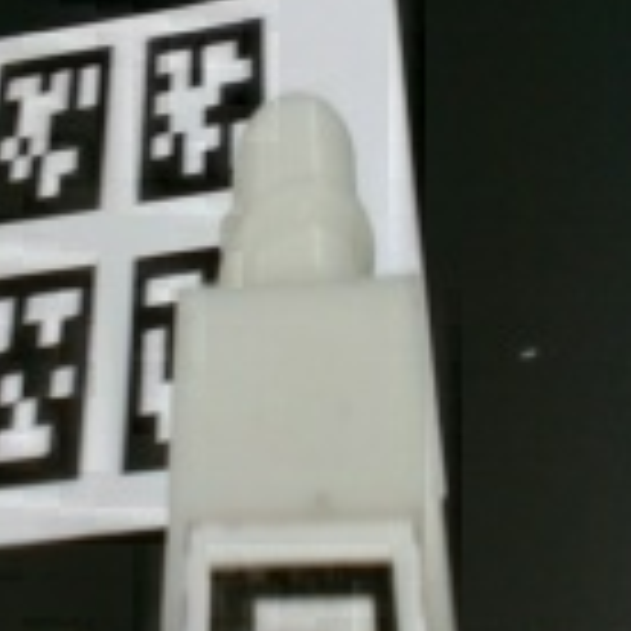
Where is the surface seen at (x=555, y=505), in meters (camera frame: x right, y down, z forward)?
(0.067, 0.030, 0.209)

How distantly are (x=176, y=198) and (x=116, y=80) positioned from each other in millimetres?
45

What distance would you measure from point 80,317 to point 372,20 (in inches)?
4.91

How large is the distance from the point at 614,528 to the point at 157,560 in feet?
0.42

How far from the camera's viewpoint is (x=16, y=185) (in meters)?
0.26

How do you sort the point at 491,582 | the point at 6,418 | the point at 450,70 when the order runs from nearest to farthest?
the point at 491,582, the point at 6,418, the point at 450,70

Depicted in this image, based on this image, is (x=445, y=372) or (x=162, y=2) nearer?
(x=445, y=372)

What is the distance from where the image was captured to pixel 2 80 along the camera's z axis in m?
0.28

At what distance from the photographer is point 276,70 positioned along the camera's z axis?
27.1cm

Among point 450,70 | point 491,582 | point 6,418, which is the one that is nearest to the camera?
point 491,582

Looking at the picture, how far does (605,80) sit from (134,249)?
165mm

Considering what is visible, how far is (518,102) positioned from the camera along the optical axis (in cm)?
25.8

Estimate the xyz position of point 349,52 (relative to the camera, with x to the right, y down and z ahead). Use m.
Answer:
(0.013, -0.055, 0.271)

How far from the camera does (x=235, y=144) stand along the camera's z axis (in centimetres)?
26.1

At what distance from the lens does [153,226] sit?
0.25 metres

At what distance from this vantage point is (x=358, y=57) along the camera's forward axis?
0.27 m

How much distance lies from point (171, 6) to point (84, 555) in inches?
5.29

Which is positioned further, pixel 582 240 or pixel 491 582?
pixel 582 240

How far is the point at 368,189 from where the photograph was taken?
24.9 centimetres

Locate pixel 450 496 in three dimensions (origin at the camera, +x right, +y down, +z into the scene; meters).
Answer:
(0.038, 0.029, 0.212)

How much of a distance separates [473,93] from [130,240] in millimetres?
124

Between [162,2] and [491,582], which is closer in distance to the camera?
[491,582]

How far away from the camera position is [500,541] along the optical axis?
8.14 inches
